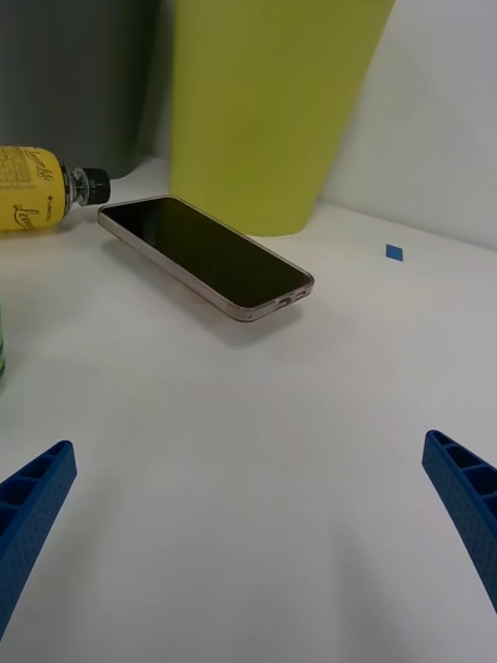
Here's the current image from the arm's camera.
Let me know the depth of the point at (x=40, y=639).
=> Somewhere near 161 millimetres.
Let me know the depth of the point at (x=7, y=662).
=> Somewhere near 155 millimetres.
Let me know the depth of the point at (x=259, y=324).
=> Somewhere near 344 millimetres.
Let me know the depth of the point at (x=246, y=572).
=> Somewhere near 194 millimetres.
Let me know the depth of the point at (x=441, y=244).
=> Somewhere near 564 millimetres.
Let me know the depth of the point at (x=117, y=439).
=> Somewhere near 234 millimetres.
